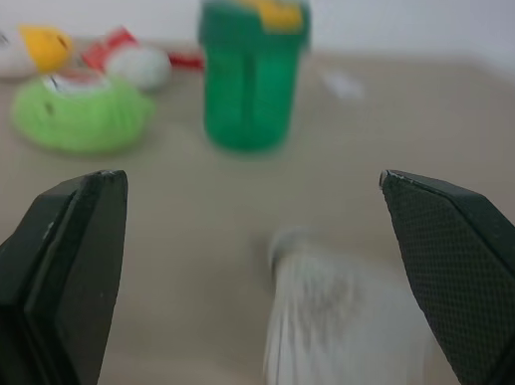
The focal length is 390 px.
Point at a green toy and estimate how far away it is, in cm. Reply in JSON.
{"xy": [77, 110], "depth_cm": 28.0}
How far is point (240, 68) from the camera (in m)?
0.280
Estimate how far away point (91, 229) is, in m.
0.072
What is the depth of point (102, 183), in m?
0.083
